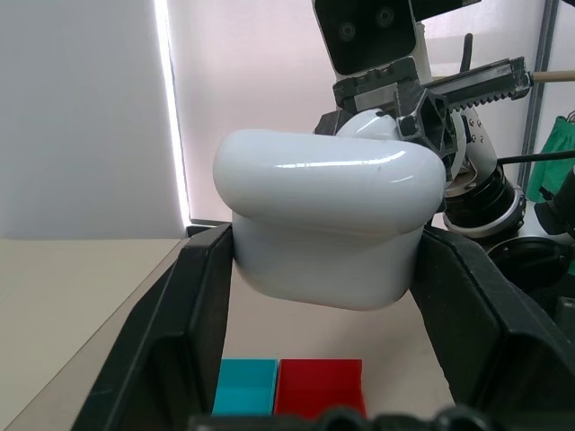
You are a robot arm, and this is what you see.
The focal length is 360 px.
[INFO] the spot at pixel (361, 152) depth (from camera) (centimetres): 8
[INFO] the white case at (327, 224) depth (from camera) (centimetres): 8
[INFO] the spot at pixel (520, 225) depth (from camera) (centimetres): 29
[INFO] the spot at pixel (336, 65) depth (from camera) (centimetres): 16
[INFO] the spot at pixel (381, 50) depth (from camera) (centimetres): 15
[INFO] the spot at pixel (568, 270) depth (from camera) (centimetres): 28
